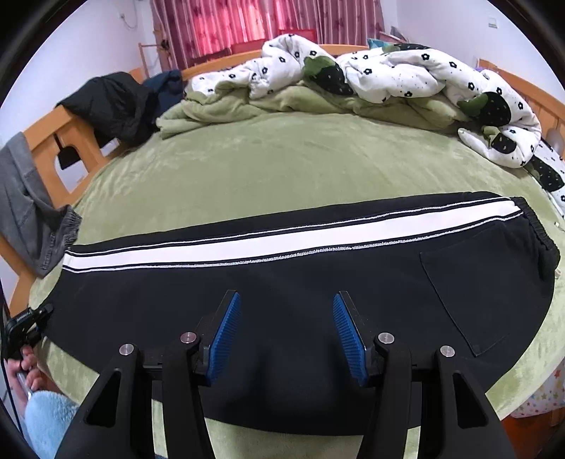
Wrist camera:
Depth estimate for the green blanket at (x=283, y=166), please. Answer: 41.4 cm
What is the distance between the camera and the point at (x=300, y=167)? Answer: 40.4 cm
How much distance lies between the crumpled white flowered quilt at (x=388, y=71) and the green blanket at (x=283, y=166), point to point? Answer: 44.5 cm
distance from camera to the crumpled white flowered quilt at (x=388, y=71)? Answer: 42.4 cm
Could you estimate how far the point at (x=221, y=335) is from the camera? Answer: 8.1 cm
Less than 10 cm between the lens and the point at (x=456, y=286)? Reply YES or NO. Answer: NO
